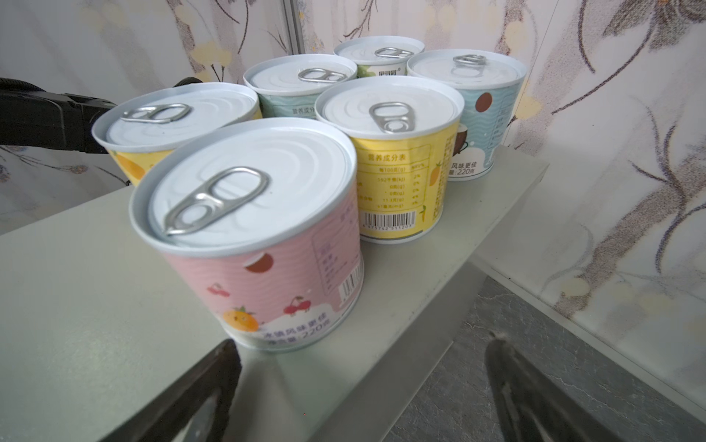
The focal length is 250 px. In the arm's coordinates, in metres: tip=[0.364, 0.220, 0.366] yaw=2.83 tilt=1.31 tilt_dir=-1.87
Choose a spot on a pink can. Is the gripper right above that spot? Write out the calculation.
Pink can: pixel (243, 207)
Spot straight below the gripper: (360, 364)
Gap right in the image ≈ -0.036 m
Gap up in the image ≈ 0.022 m
Image right, in the arm's axes = (cos(yaw), sin(yaw)) = (cos(2.83), sin(2.83)) = (-0.952, 0.307)
Image up, in the arm's axes = (-sin(yaw), cos(yaw)) = (-0.307, -0.952)
Move = gap right × image right + gap up × image up = -0.036 × (-0.952, 0.307) + 0.022 × (-0.307, -0.952) = (0.028, -0.032) m
Goal = tip + move = (0.364, 0.220) + (0.028, -0.032) = (0.392, 0.188) m
Distance to move = √(0.028² + (-0.032)²) = 0.043 m
Lined up (within 0.02 m)? 0.043 ≥ 0.02, so no
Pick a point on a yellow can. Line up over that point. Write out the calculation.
Yellow can: pixel (398, 115)
Spot straight below the gripper: (360, 364)
Gap right in the image ≈ 0.019 m
Gap up in the image ≈ 0.079 m
Image right, in the arm's axes = (cos(yaw), sin(yaw)) = (cos(2.83), sin(2.83)) = (-0.952, 0.307)
Image up, in the arm's axes = (-sin(yaw), cos(yaw)) = (-0.307, -0.952)
Move = gap right × image right + gap up × image up = 0.019 × (-0.952, 0.307) + 0.079 × (-0.307, -0.952) = (-0.042, -0.069) m
Goal = tip + move = (0.364, 0.220) + (-0.042, -0.069) = (0.322, 0.151) m
Distance to move = √((-0.042)² + (-0.069)²) = 0.081 m
Lined up before moving (within 0.02 m)? 0.081 ≥ 0.02, so no
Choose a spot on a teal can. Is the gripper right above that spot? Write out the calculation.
Teal can: pixel (484, 74)
Spot straight below the gripper: (360, 364)
Gap right in the image ≈ 0.079 m
Gap up in the image ≈ 0.135 m
Image right, in the arm's axes = (cos(yaw), sin(yaw)) = (cos(2.83), sin(2.83)) = (-0.952, 0.307)
Image up, in the arm's axes = (-sin(yaw), cos(yaw)) = (-0.307, -0.952)
Move = gap right × image right + gap up × image up = 0.079 × (-0.952, 0.307) + 0.135 × (-0.307, -0.952) = (-0.117, -0.104) m
Goal = tip + move = (0.364, 0.220) + (-0.117, -0.104) = (0.247, 0.116) m
Distance to move = √((-0.117)² + (-0.104)²) = 0.157 m
Lined up (within 0.02 m)? 0.157 ≥ 0.02, so no
